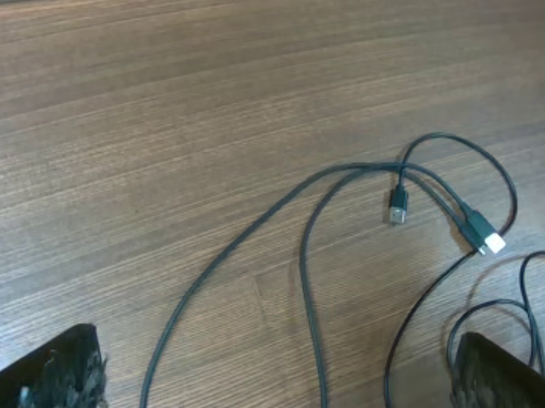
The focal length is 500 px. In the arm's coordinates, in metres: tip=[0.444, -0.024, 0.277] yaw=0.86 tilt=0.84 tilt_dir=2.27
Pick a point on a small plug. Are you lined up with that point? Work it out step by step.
Small plug: at (398, 197)
Going straight down, the gripper lands at: (211, 365)
Error right in the picture ≈ 0.152 m
Error up in the picture ≈ 0.140 m
Picture right, in the arm's axes = (cos(yaw), sin(yaw)) = (cos(0.86), sin(0.86)) = (0.652, 0.758)
Picture up, in the arm's axes = (-sin(yaw), cos(yaw)) = (-0.758, 0.652)
Move = error right × picture right + error up × picture up = 0.152 × (0.652, 0.758) + 0.140 × (-0.758, 0.652) = (-0.007, 0.206) m
Goal = tip + move = (0.444, -0.024) + (-0.007, 0.206) = (0.437, 0.182) m
Distance to move = √((-0.007)² + 0.206²) = 0.206 m
Lined up (within 0.02 m)? 0.206 ≥ 0.02, so no
